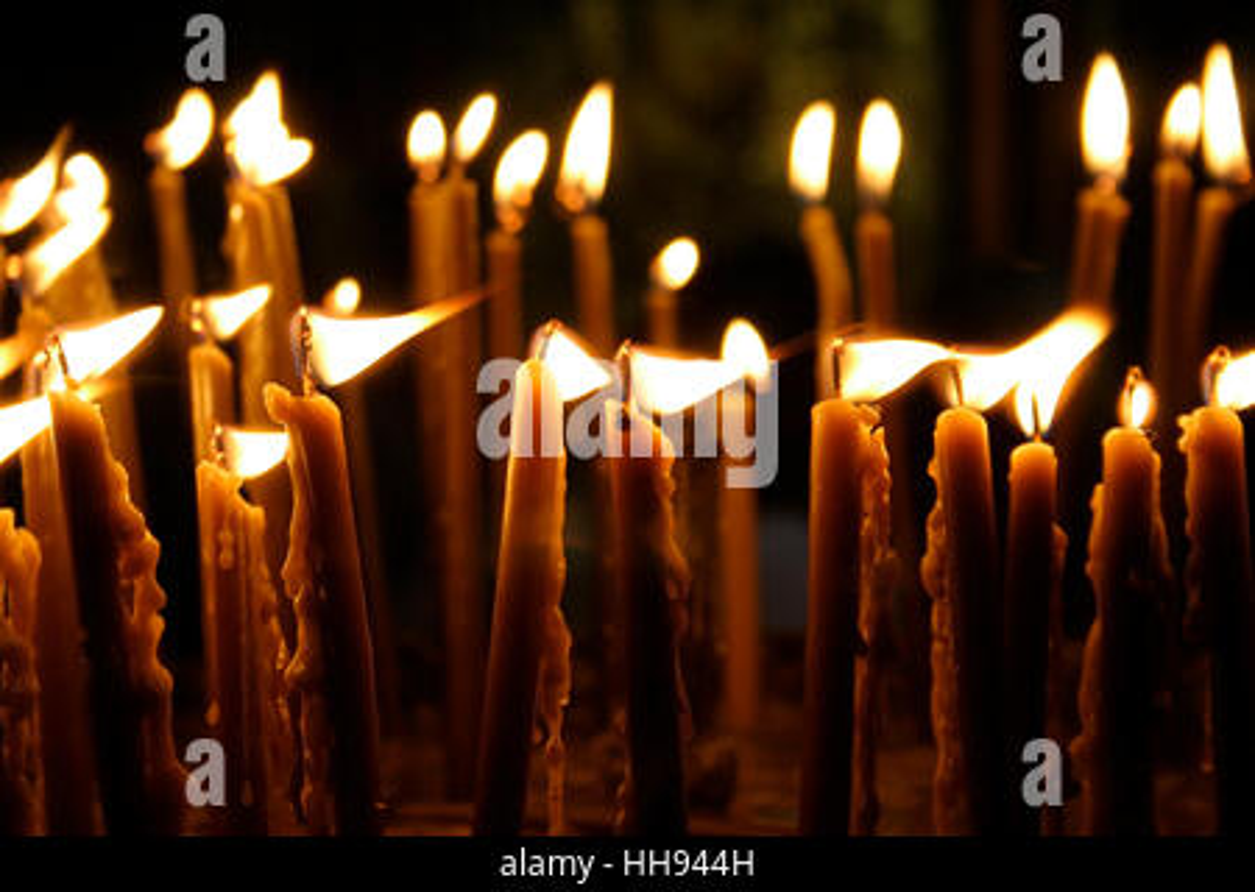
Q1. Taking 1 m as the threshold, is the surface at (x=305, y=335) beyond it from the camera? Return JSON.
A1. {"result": false}

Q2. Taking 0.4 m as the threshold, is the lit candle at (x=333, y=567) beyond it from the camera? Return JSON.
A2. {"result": true}

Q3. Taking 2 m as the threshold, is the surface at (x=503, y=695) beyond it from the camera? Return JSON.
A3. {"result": false}

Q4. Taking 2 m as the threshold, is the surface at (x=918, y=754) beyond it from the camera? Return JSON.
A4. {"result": false}

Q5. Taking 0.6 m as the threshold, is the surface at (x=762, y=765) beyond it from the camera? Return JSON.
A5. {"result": true}

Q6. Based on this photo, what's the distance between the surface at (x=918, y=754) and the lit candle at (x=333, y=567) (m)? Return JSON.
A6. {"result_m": 0.280}

